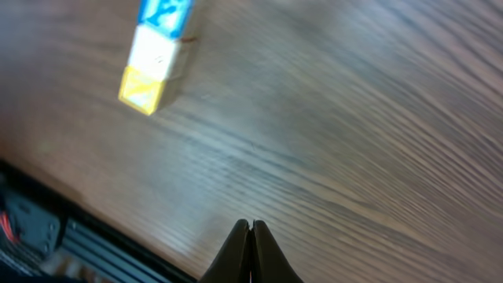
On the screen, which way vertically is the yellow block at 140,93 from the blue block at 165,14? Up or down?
Down
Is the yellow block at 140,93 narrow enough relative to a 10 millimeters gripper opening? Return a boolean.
False
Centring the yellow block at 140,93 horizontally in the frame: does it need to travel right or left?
Right
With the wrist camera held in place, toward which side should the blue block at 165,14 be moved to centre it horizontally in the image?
Right
